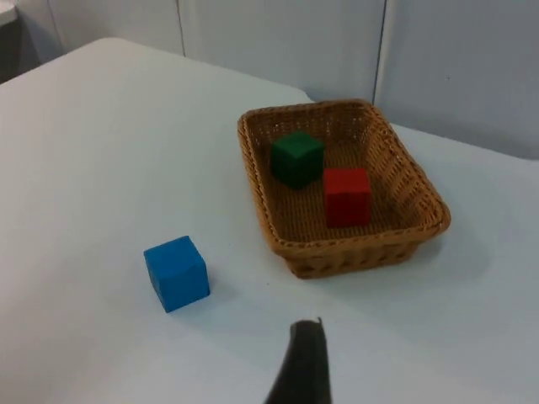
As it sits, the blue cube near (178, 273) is 4.9 cm tall.
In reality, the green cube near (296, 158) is 6.6 cm wide.
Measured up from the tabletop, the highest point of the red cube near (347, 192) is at 6.4 cm.
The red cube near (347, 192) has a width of 5.2 cm.
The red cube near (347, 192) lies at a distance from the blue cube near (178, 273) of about 20.5 cm.
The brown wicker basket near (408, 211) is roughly 19.4 cm across.
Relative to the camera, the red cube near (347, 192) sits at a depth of 56.8 cm.
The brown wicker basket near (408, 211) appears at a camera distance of 59.1 cm.
